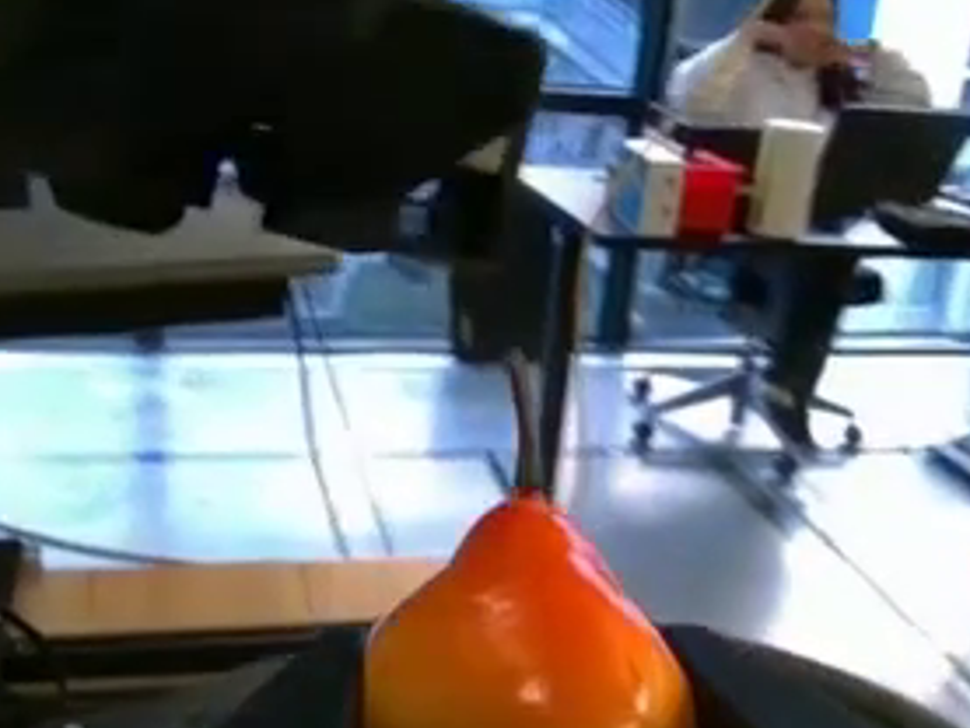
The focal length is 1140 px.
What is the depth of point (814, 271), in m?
2.753
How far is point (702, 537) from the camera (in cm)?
285.2
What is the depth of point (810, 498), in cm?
308.7
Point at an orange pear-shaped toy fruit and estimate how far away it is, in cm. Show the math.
Pixel: (527, 715)
Endpoints: (372, 635), (660, 635)
Apparent size = 660 - 372 = 288 px
Real size ≈ 2.4 cm
Distance from the camera = focal length × real size / apparent size = 1140 × 2.4 / 288 = 9.5 cm
